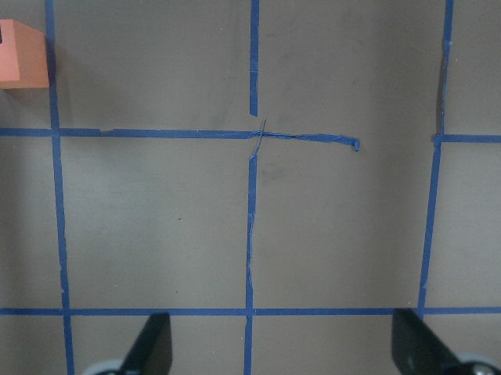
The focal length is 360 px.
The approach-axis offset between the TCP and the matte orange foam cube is 9.6 inches.
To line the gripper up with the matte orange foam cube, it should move 10.2 inches left and 7.0 inches up.
